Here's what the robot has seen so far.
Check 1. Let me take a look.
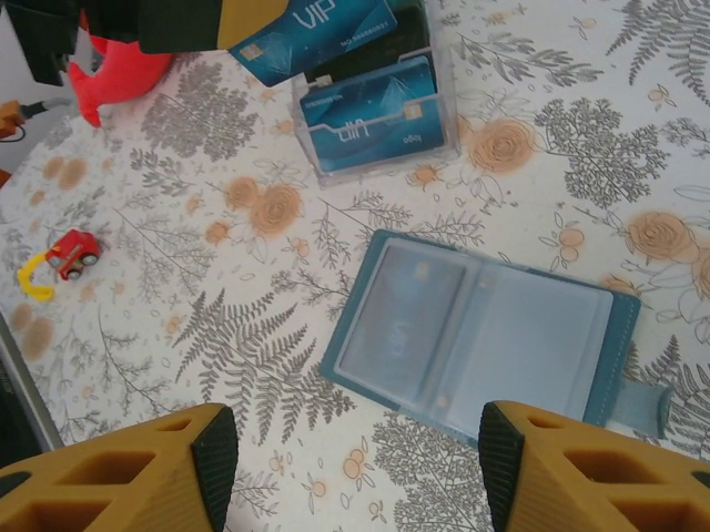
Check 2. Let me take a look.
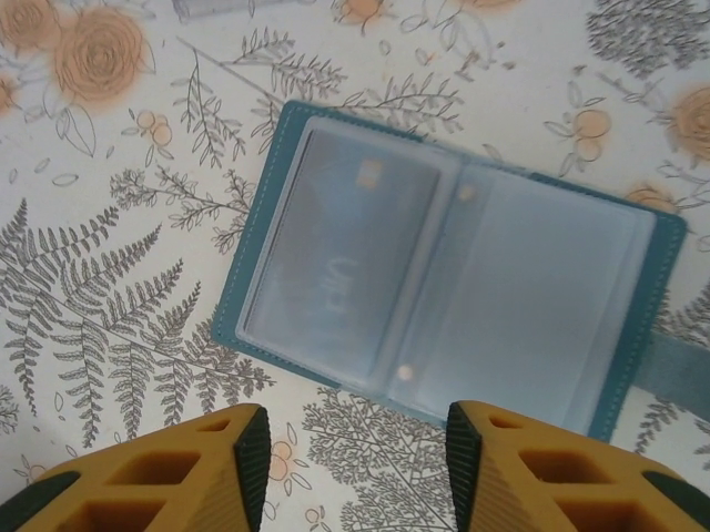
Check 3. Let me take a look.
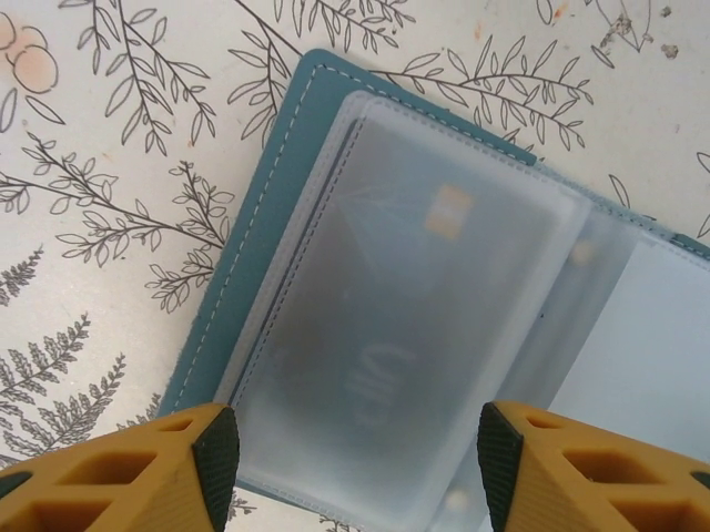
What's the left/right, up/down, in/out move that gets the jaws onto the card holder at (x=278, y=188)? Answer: It's 1.8 centimetres left, 4.4 centimetres up and 2.8 centimetres forward.
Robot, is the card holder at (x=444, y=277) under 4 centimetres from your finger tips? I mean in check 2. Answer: No.
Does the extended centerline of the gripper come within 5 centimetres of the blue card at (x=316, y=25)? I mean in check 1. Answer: No.
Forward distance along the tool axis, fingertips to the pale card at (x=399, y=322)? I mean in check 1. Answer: Something like 15.5 centimetres.
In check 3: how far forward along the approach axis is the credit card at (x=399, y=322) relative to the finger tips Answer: Something like 1.8 centimetres.
